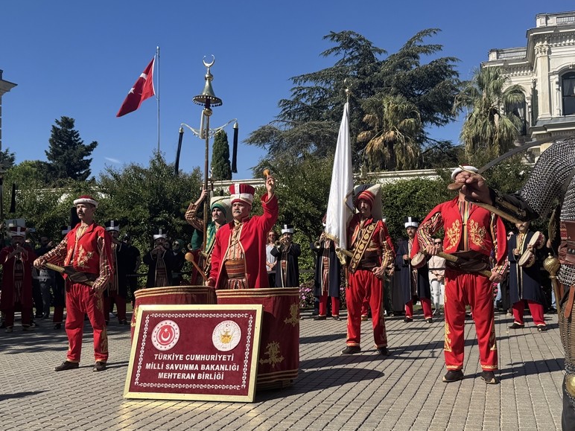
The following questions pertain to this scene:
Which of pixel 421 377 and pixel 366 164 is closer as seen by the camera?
pixel 421 377

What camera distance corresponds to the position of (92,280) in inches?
337

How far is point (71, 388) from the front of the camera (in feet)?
24.3

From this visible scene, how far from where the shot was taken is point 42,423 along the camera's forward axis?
5690mm

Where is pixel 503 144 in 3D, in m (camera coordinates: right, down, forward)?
(11.63, -3.84, 36.64)

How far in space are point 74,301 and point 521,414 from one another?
5462 mm

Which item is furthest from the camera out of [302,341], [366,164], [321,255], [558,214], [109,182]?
[366,164]

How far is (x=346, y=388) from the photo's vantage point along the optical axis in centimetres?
698

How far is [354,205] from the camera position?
9.49 meters

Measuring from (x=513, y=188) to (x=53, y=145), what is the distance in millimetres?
68033

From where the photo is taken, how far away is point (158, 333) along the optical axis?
22.4 ft

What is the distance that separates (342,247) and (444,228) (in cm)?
214

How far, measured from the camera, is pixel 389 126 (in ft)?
116

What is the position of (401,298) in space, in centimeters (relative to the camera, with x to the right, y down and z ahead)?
(253, 183, 1509)

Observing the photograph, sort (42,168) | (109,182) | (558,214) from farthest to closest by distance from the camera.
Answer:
(42,168)
(109,182)
(558,214)

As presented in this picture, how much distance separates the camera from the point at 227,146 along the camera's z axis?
42649mm

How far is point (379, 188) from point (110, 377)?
437 centimetres

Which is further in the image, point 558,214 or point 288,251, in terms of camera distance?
point 288,251

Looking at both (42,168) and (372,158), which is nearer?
(372,158)

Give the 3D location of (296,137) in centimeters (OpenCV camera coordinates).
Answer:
(57, -469, 4124)

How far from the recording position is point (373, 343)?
10.7 meters

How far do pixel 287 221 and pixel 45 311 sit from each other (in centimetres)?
704

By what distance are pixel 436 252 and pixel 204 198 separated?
323cm
